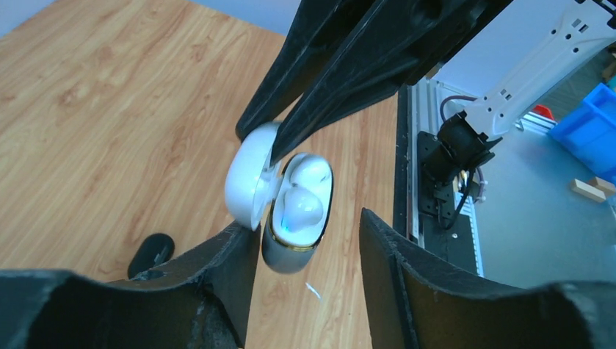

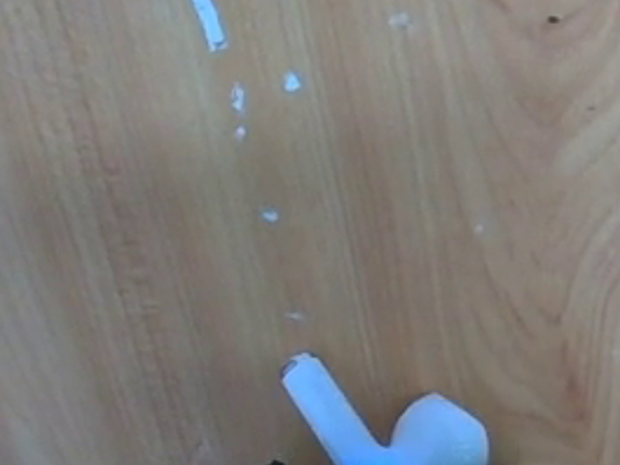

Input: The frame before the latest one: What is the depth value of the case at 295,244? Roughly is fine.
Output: Approximately 0.11 m.
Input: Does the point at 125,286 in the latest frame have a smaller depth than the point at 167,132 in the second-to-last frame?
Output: Yes.
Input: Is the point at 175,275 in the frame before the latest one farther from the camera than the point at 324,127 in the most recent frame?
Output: No.
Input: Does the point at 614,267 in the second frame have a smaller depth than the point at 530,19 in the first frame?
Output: Yes.
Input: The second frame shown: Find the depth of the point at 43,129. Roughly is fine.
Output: Approximately 0.14 m.
